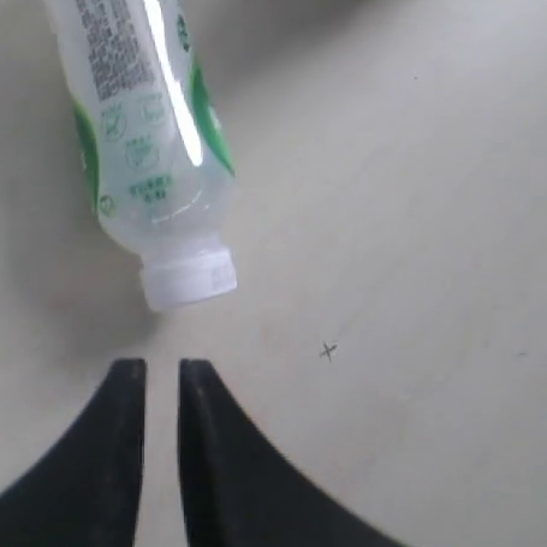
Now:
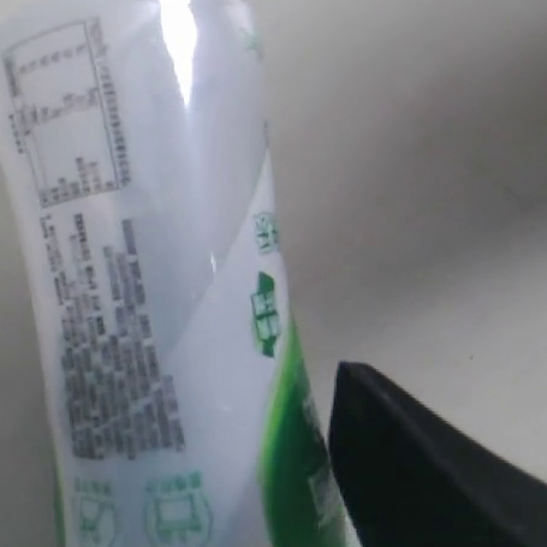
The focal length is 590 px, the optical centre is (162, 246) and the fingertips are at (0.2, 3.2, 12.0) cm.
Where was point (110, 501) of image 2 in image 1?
[121, 112]
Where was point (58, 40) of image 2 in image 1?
out of view
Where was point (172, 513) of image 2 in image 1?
[151, 109]
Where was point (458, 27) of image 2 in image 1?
out of view
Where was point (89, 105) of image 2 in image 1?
out of view
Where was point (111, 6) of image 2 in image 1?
out of view
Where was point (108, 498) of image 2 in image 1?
[120, 111]
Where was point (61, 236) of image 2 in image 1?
out of view
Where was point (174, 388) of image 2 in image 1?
[147, 55]
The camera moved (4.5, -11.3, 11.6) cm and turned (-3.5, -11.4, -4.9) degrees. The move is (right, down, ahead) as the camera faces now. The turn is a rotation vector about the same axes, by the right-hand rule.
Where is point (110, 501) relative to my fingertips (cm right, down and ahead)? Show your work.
Match in image 1: (121, 112)
Lens distortion: small
With the camera's turn undone = (121, 112) rotated by (3.5, 11.4, 4.9) degrees = (253, 74)
Shift in y = 74 - 501 = -427 px
Pixels from centre = 74 - 246 = -172 px
Depth = (focal length × move down - pixels from centre × move ahead) / shift = (590 × (-11.3) - (-172) × 11.6) / (-427) = (-6667 - (-1995.2)) / (-427) = -4671.8 / (-427) = 10.9 cm
Right of the camera = (x - centre x) × depth / focal length = (110 - 162) × 10.9 / 590 = -1.0 cm
Down from the camera = (y - centre y) × depth / focal length = (501 - 246) × 10.9 / 590 = 4.7 cm
From the fingertips = (right, down, depth) - fingertips = (-1.0, 4.7, 10.9) - (0.2, 3.2, 12.0) = (-1.2, 1.5, -1.1) cm
If I closed now, would that point be between the fingertips? maybe
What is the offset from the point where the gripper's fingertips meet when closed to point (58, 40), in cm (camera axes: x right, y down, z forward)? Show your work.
Match in image 1: out of view, so can't triangulate
Depth by eye ≈ 10.8 cm
Right of the camera = (x - centre x) × depth / focal length = (58 - 162) × 10.8 / 590 = -1.9 cm
Down from the camera = (y - centre y) × depth / focal length = (40 - 246) × 10.8 / 590 = -3.8 cm
From the fingertips = (right, down, depth) - fingertips = (-1.9, -3.8, 10.8) - (0.2, 3.2, 12.0) = (-2.1, -7.0, -1.2) cm
If I closed now, would that point be between the fingertips? no
